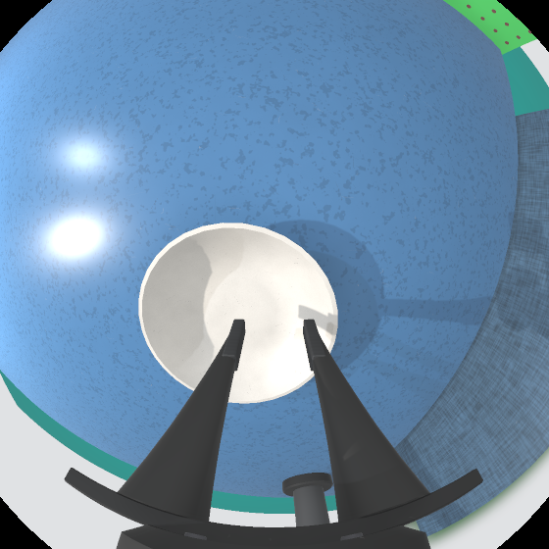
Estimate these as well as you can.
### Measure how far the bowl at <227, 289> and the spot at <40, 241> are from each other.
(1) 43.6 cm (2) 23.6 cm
2

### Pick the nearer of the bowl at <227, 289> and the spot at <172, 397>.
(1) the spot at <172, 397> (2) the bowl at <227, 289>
2

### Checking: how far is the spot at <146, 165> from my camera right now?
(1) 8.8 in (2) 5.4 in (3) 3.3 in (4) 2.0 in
2

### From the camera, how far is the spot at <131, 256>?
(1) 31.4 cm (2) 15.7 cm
2

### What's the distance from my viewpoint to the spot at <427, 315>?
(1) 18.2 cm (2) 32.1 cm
1

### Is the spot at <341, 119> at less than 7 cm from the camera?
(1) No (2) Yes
1

